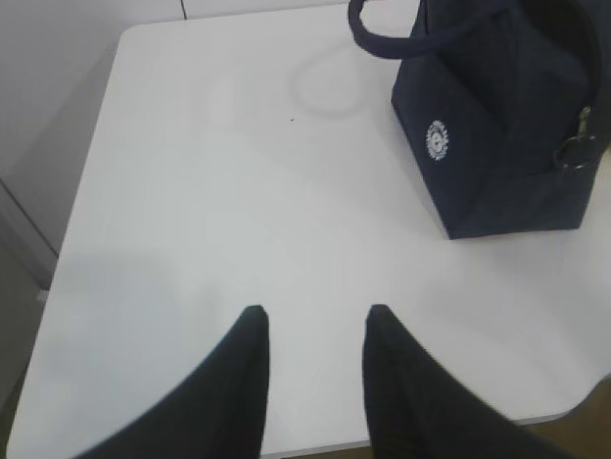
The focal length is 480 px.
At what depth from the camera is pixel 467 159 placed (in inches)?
11.94

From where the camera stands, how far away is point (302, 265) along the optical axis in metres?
0.339

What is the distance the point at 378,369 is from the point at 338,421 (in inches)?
7.50

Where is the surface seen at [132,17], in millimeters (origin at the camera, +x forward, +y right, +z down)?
(535, -193, -237)

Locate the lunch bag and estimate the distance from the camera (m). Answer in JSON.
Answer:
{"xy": [512, 122], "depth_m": 0.258}

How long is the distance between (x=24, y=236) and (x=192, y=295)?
48.5 cm

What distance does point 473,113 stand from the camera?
0.286 meters

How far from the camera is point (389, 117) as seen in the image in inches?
17.27

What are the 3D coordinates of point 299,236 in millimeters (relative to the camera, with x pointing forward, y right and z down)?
(356, -5, 5)

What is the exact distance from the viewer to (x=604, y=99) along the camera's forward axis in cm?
23.7

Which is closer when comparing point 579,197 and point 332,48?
point 579,197

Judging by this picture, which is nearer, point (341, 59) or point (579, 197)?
point (579, 197)

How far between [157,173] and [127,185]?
26 millimetres

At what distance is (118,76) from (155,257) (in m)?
0.250

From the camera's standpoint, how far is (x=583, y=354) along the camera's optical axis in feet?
0.949

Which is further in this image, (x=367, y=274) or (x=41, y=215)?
(x=41, y=215)

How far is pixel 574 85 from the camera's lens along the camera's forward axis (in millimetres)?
235

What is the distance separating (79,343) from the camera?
1.016 feet
